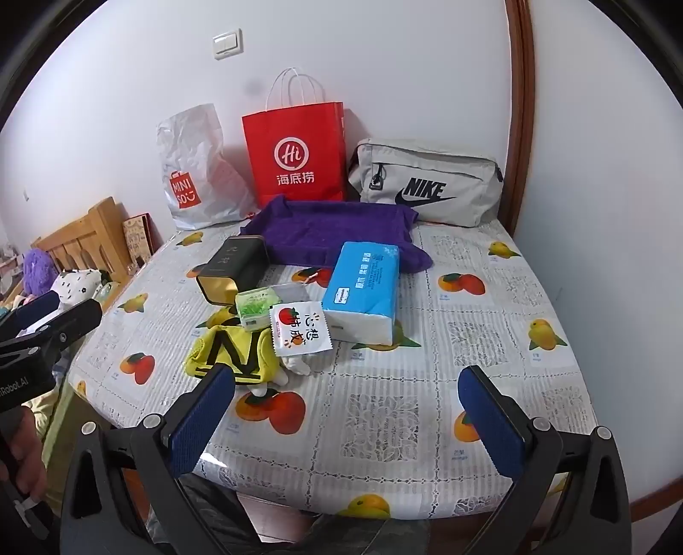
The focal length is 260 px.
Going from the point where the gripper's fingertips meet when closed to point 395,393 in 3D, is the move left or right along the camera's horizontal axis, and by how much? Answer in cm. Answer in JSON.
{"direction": "right", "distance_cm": 5.3}

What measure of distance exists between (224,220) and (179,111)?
1.417 ft

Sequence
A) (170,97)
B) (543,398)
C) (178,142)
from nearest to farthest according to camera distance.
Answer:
(543,398) → (178,142) → (170,97)

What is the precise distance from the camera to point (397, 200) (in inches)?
22.41

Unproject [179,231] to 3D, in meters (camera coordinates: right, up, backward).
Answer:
(-0.493, 0.172, -0.643)

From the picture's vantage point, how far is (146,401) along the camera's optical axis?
0.261 m

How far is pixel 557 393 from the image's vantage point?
0.786ft

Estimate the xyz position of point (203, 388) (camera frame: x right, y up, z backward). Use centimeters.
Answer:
(-5.2, -3.6, -8.0)

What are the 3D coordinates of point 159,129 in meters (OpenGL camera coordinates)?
(-0.447, 0.382, -0.416)

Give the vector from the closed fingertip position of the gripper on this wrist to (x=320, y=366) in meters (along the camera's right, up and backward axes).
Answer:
(-0.033, -0.056, -0.181)

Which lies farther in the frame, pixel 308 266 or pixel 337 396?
pixel 308 266

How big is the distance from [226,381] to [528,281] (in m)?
0.502

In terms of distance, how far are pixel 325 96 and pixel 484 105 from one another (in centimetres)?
43.8

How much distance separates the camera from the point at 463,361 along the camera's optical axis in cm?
29.9

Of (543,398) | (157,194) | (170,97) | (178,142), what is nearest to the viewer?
(543,398)

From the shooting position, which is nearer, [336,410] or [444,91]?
[336,410]

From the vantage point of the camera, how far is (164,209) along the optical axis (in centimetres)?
77.7

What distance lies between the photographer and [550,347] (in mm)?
293

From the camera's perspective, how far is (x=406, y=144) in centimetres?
52.6

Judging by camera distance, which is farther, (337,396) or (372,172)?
(372,172)

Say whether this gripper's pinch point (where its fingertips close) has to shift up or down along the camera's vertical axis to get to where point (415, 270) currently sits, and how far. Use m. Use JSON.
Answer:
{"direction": "up", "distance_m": 0.071}

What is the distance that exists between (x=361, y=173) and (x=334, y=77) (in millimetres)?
290

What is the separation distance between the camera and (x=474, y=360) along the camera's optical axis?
0.299 meters

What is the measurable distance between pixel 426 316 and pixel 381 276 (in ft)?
0.297

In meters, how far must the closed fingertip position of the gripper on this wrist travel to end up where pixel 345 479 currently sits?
0.165

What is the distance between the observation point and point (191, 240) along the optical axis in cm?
58.8

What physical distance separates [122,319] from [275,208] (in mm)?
444
